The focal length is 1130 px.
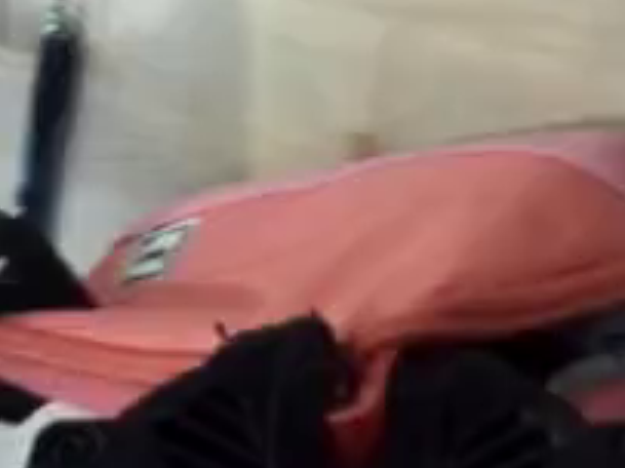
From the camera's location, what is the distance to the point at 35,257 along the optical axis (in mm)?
338

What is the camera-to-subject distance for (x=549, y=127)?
29.3 cm

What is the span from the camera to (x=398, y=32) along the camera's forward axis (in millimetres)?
325

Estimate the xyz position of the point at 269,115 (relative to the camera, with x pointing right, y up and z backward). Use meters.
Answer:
(-0.014, 0.038, -0.367)

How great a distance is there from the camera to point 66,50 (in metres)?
0.432

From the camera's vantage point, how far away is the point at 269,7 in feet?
1.180

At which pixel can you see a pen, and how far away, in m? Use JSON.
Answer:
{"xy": [44, 103], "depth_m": 0.442}

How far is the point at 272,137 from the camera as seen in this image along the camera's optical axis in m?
0.368

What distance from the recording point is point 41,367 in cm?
30.6

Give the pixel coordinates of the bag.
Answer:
(367, 266)

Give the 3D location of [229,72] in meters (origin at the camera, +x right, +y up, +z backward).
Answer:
(-0.027, 0.054, -0.377)

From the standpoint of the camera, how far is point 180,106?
1.308ft
